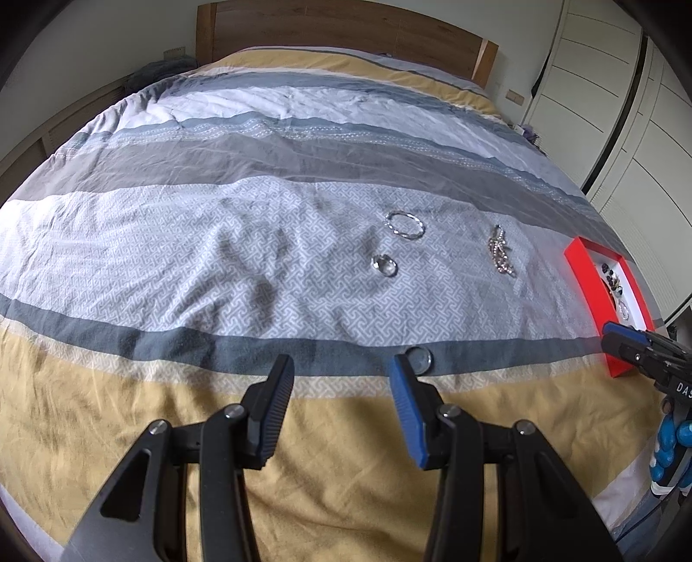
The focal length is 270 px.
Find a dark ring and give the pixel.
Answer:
(419,357)

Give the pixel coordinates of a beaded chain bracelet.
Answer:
[499,255]

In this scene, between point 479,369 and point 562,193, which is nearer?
point 479,369

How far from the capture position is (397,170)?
31.3 cm

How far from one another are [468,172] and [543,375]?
1.131 ft

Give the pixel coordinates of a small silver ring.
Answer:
(384, 265)

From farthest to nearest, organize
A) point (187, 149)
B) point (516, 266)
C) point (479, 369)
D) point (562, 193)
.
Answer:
point (562, 193)
point (187, 149)
point (516, 266)
point (479, 369)

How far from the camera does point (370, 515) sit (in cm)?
10.5

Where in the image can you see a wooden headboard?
(346, 26)

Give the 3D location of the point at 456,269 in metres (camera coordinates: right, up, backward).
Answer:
(0.103, 0.019, -0.223)

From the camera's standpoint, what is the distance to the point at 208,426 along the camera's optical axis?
6.5 cm

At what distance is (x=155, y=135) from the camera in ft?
1.09

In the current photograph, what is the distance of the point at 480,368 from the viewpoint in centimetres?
16.8

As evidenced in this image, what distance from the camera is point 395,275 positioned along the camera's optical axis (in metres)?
0.21

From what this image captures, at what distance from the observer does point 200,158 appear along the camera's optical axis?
285 millimetres

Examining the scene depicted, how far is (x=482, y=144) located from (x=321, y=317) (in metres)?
0.65

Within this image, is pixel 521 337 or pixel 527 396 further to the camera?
pixel 521 337

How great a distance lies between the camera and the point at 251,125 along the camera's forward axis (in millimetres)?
361

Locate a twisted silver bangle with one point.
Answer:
(404, 225)

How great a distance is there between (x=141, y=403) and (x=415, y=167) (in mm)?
392

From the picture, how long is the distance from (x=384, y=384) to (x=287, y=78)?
97.7cm

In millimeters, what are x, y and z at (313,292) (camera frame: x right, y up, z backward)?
(-20, -1, -186)
